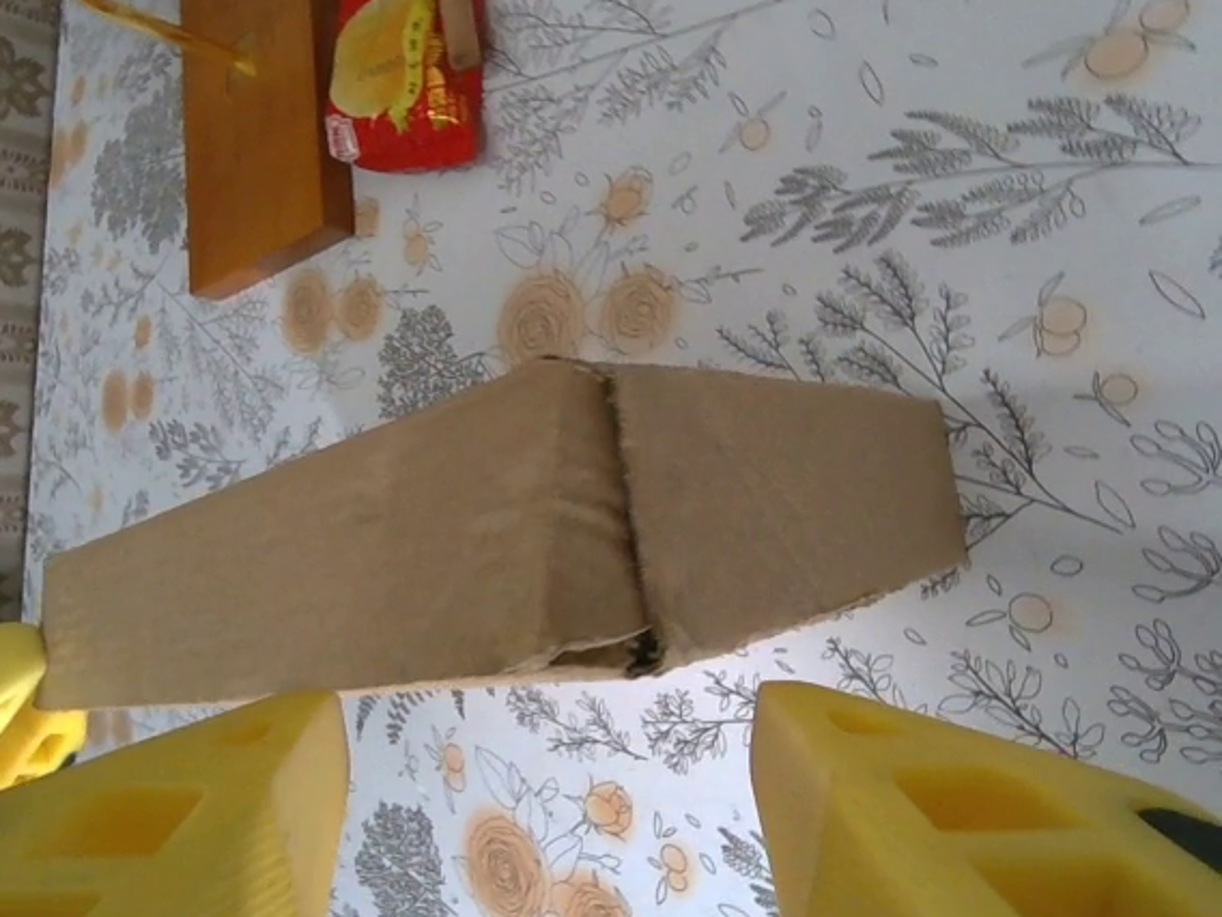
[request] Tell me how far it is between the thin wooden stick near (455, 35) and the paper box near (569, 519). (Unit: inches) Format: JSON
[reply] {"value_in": 10}
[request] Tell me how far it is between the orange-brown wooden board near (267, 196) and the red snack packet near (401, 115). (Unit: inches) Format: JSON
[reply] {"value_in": 4}
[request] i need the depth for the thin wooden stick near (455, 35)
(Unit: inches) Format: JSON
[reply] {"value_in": 12}
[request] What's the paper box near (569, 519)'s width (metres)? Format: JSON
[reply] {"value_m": 0.04}
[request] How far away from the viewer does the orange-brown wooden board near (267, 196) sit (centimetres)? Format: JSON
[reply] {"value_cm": 39}
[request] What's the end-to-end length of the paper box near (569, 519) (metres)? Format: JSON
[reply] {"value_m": 0.22}
